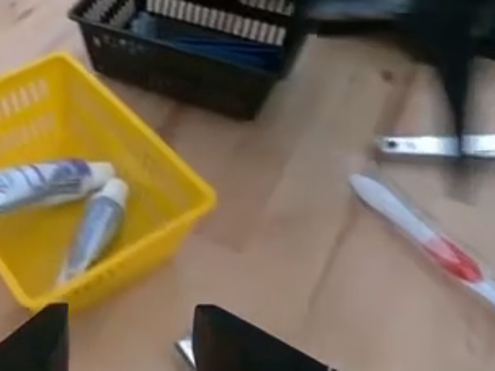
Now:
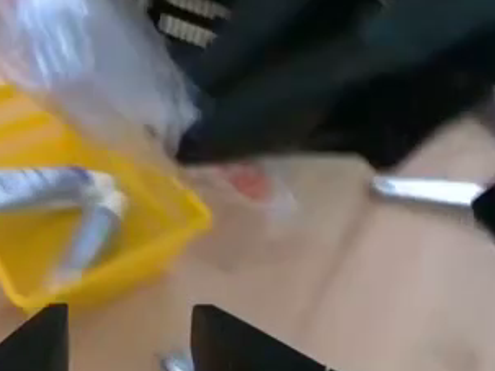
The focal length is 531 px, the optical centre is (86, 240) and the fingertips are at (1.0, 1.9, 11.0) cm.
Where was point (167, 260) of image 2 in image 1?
[173, 246]
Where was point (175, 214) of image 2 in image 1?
[178, 198]
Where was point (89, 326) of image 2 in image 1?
[97, 319]
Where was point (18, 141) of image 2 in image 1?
[13, 138]
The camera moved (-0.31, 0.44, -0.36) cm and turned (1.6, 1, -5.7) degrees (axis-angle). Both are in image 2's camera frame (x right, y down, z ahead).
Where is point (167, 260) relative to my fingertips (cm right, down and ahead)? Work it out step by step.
In image 1: (173, 246)
Lens distortion: small
Without the rotation = (173, 246) rotated by (-1.6, -1, 5.7) degrees = (162, 269)
Parallax in y = 269 - 260 = 9 px, too small to triangulate
Depth ≈ 30.8 cm
Right of the camera = (x - centre x) * depth / focal length = (167 - 86) * 30.8 / 531 = 4.7 cm
Down from the camera = (y - centre y) * depth / focal length = (260 - 240) * 30.8 / 531 = 1.2 cm
Offset = (right, down, depth) - fingertips = (4.7, 1.2, 30.8) - (1.0, 1.9, 11.0) = (3.7, -0.7, 19.8) cm
Between the fingers? no
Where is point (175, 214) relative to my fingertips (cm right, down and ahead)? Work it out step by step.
In image 1: (178, 198)
Lens distortion: small
Without the rotation = (178, 198) rotated by (-1.6, -1, 5.7) degrees = (171, 222)
Parallax in y = 222 - 214 = 8 px, too small to triangulate
Depth ≈ 29.5 cm
Right of the camera = (x - centre x) * depth / focal length = (175 - 86) * 29.5 / 531 = 4.9 cm
Down from the camera = (y - centre y) * depth / focal length = (214 - 240) * 29.5 / 531 = -1.4 cm
Offset = (right, down, depth) - fingertips = (4.9, -1.4, 29.5) - (1.0, 1.9, 11.0) = (3.9, -3.3, 18.5) cm
Between the fingers? no
